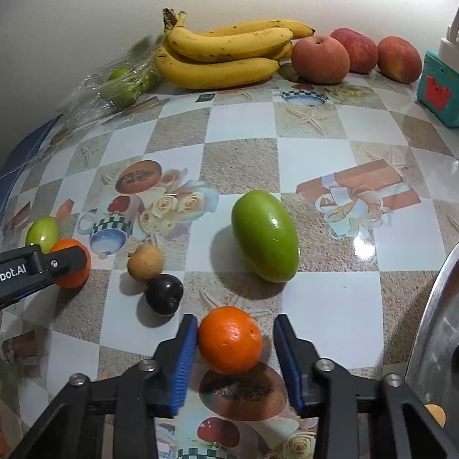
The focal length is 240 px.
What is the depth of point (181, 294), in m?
0.15
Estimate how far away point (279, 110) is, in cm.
20.4
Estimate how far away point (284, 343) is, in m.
0.09
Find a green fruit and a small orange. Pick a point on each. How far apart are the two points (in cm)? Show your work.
Green fruit: at (265, 232), depth ~ 12.6 cm
Small orange: at (228, 333), depth ~ 11.1 cm
Gap in the image plane ~ 5.4 cm
Depth gap = 12.6 - 11.1 = 1.5 cm
Straight-line distance = sqrt(gap in the image plane**2 + depth gap**2) = sqrt(5.4**2 + 1.5**2) = 5.6 cm
